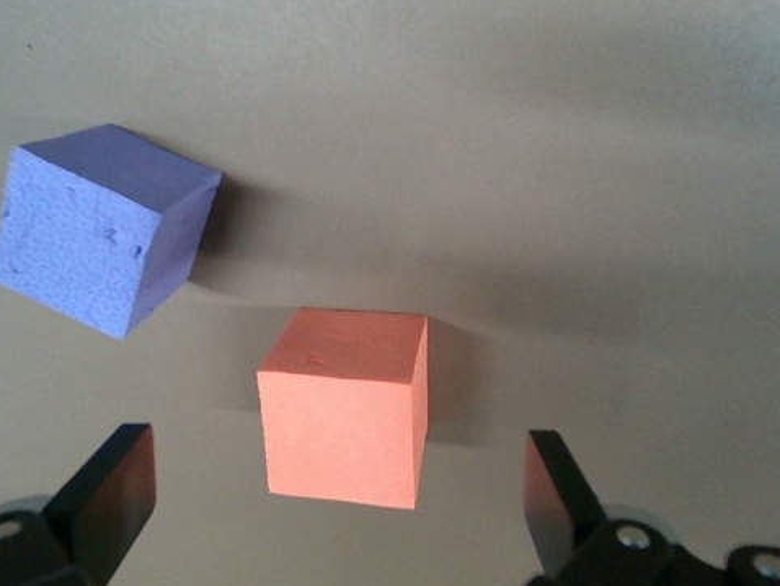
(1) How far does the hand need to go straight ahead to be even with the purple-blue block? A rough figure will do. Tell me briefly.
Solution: I'd say 3 in.
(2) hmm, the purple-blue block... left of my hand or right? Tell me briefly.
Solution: Left, I think.
